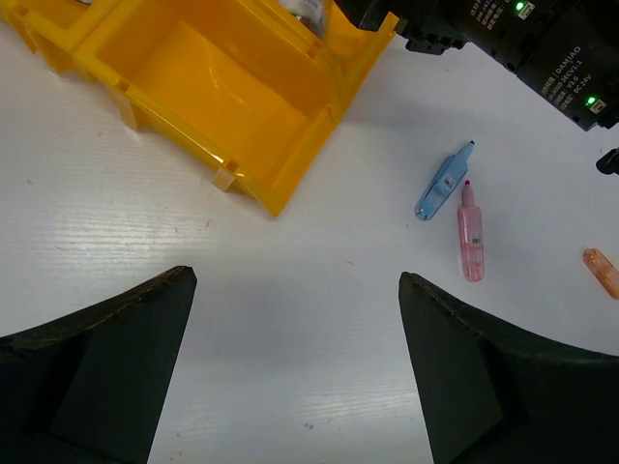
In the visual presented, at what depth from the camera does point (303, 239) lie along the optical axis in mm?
368

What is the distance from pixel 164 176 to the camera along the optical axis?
33.0 cm

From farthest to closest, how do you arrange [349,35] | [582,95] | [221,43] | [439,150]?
1. [439,150]
2. [349,35]
3. [221,43]
4. [582,95]

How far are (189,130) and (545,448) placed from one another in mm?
261

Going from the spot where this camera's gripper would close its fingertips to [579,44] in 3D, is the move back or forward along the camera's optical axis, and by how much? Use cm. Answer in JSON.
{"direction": "forward", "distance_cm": 2.9}

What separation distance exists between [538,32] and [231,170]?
0.658ft

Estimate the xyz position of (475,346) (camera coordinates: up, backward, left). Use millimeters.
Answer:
(-24, -81, -35)

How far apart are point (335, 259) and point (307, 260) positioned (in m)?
0.03

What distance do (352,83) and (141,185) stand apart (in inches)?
8.19

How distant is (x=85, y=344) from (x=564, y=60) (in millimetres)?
230

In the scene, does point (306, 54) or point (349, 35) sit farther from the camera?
point (349, 35)

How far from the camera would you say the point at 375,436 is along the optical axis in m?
0.38

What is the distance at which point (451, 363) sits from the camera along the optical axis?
0.310 feet

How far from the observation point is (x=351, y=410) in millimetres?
374

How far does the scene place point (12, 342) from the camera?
0.244 feet

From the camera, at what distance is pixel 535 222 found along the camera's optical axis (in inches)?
18.38

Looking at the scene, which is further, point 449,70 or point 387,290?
point 449,70

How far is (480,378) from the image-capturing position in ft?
0.26

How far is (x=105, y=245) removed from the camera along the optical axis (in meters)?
0.31

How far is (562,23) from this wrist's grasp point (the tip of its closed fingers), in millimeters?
177

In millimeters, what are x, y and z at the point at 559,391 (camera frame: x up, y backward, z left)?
(-22, -54, -36)

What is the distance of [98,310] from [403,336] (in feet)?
1.14

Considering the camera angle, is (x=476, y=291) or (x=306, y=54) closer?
(x=306, y=54)

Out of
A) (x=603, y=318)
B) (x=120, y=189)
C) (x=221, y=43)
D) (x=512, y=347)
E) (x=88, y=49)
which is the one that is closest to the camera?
(x=512, y=347)

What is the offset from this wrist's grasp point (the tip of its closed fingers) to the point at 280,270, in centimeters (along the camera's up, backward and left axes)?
(-1.6, -20.9, 2.2)

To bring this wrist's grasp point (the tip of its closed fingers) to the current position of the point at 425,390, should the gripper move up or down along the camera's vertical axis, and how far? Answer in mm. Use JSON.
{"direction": "down", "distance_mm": 31}

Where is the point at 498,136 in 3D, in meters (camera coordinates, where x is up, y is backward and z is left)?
(0.119, -0.456, -0.228)
